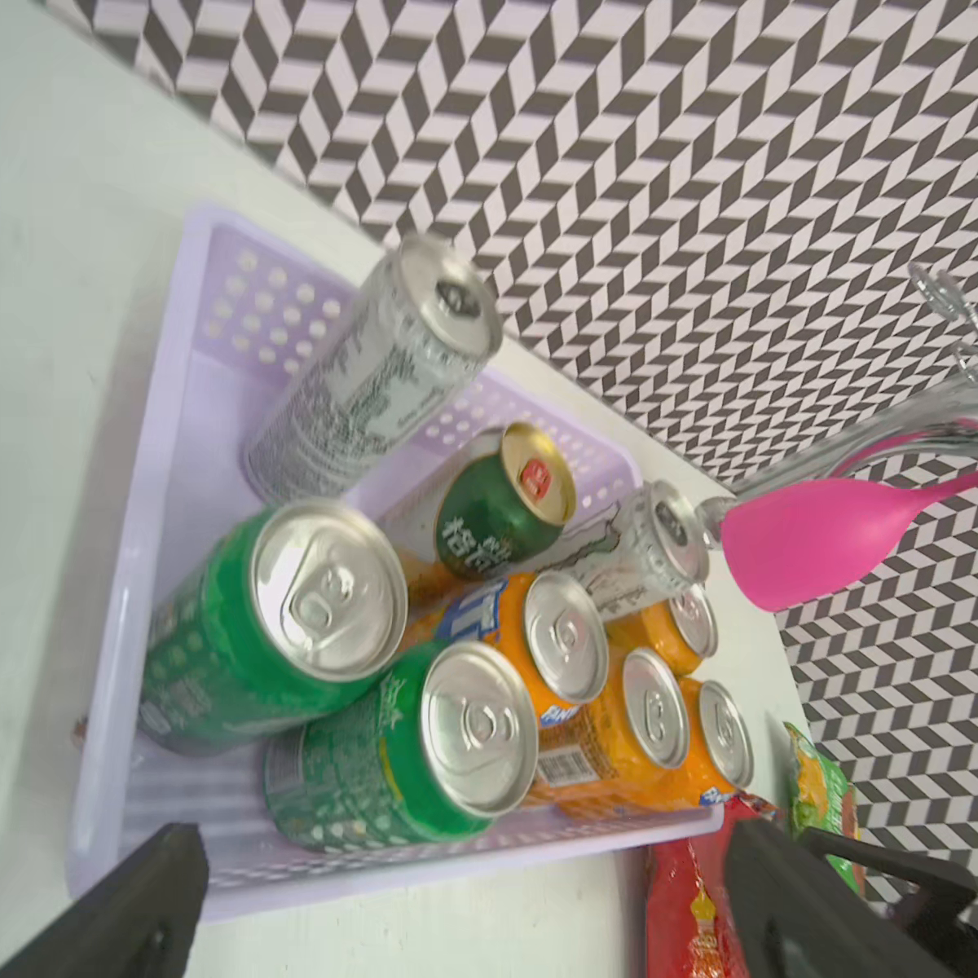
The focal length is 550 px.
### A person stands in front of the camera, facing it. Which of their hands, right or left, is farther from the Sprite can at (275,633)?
Left.

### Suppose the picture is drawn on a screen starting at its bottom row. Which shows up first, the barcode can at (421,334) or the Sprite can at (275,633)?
The Sprite can.

